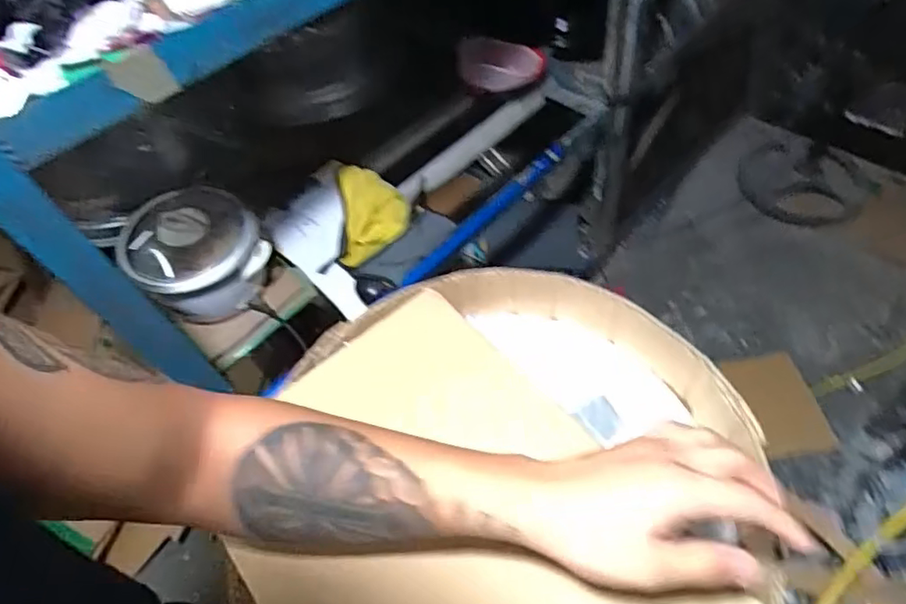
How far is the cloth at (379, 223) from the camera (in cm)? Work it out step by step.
Edge pixels: (353, 165), (353, 268)
True size: about 19.4 cm
Size in pixels = 268 - 165 = 103 px
Focal length: about 570 px
Distance = focal length * true size / size in pixels = 570 * 19.4 / 103 = 107.4 cm
